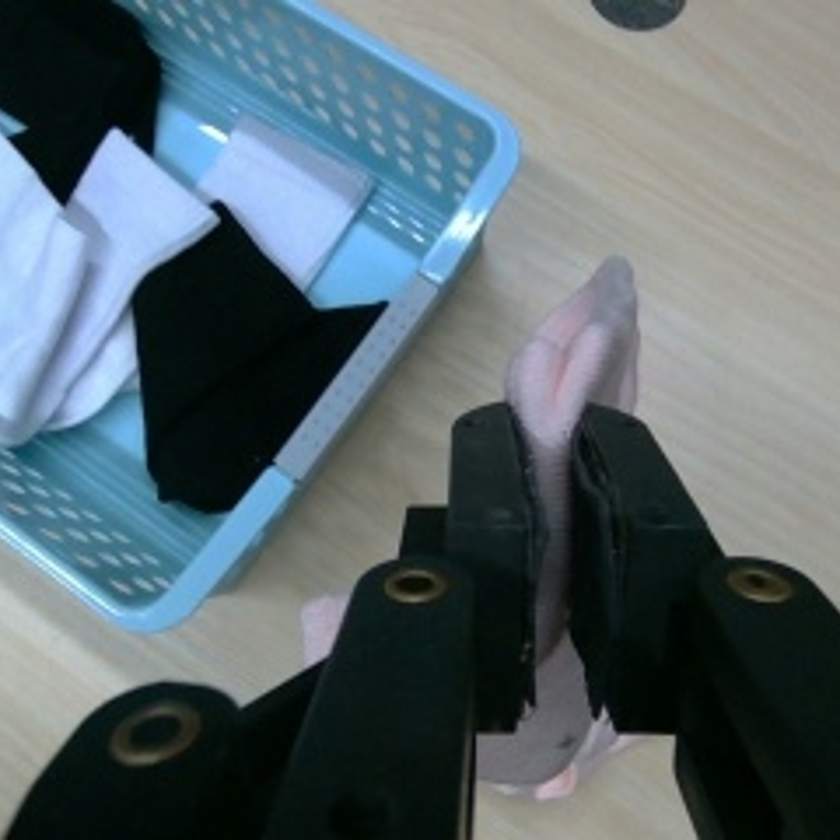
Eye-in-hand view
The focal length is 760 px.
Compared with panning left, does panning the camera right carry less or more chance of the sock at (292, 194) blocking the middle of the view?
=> less
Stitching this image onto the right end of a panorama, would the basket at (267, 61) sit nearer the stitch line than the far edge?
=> yes
